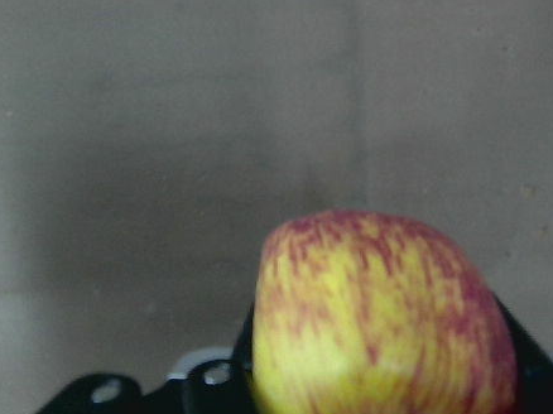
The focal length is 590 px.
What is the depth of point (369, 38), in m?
0.18
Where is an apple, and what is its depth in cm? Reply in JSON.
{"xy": [381, 335], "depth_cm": 10.5}
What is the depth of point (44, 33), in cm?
17.6
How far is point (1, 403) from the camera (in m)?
0.20
